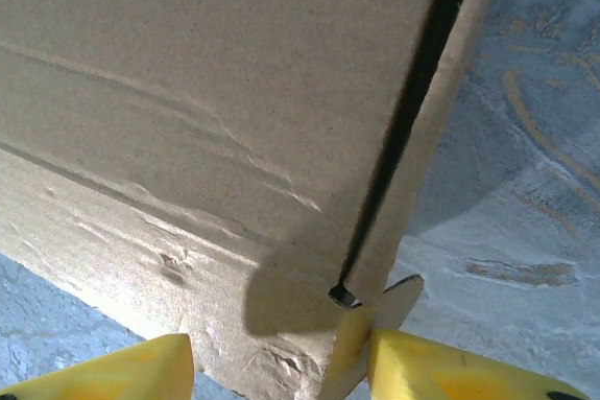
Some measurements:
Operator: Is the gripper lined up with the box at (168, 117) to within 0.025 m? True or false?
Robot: false
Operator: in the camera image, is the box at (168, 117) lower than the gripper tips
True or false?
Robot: False.
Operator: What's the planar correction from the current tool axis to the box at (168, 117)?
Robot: Go 2.5 cm left and 4.9 cm up.
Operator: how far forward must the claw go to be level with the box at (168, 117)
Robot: Around 2.1 cm forward.
